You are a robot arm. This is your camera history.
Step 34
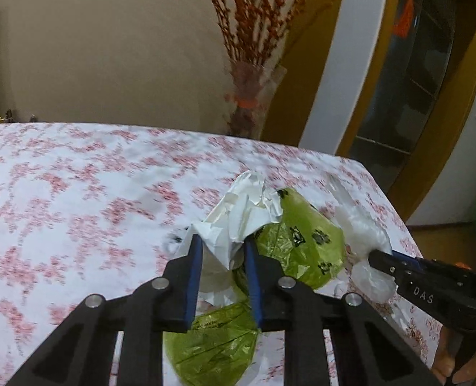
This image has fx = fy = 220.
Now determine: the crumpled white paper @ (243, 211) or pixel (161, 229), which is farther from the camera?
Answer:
Pixel (161, 229)
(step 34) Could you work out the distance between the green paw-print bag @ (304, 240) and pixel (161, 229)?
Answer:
144 mm
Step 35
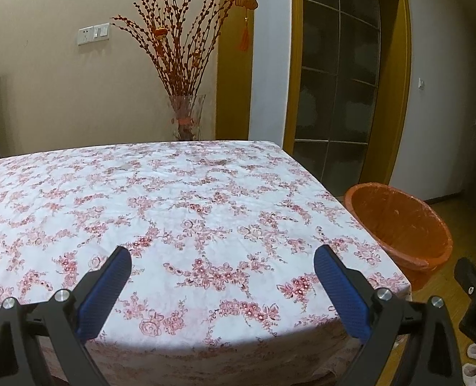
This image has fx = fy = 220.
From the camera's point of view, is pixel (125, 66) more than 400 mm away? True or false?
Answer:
True
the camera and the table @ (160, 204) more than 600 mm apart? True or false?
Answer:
False
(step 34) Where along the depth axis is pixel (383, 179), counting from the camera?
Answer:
1482 mm
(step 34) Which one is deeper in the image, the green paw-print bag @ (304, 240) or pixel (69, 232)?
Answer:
Pixel (69, 232)
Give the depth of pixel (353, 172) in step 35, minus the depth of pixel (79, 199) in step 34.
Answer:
1537 mm
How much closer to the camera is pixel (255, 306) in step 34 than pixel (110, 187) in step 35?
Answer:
296 mm
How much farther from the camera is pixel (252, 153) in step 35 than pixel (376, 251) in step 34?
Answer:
401 mm
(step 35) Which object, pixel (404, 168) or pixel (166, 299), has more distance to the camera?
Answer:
Pixel (404, 168)
